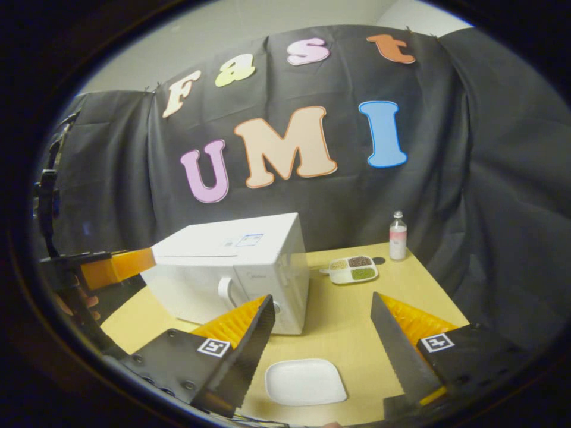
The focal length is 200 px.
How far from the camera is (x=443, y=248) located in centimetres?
62.8

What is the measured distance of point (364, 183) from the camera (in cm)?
64.8

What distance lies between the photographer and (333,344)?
31.2 cm

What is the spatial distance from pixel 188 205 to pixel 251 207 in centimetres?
37.5

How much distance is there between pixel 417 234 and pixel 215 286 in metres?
0.766

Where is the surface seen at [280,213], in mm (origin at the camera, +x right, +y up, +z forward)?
(-21, 4, 764)

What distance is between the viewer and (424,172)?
56.4 centimetres

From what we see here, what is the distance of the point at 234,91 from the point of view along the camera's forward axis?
655mm

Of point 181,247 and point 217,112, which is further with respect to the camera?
point 217,112

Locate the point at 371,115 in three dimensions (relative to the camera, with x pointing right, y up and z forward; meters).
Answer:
(0.295, 0.417, 0.555)

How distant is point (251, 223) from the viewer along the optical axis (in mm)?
533

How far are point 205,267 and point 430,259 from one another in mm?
900

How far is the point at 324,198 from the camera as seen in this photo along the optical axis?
70.3 cm

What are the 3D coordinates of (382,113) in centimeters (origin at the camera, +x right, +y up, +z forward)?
(33.5, 43.3, 54.0)

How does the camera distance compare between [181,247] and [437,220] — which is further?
[437,220]

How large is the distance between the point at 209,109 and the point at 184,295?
33.02 inches

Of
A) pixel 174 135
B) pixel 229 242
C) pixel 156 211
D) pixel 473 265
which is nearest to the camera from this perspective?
pixel 229 242

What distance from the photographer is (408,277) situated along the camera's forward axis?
45.3cm

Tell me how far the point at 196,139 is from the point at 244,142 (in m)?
0.275

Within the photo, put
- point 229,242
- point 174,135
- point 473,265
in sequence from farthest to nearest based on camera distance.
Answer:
point 174,135 > point 473,265 > point 229,242

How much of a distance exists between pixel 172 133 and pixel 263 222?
0.797 metres

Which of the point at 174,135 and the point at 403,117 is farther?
the point at 174,135

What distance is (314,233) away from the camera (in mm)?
757
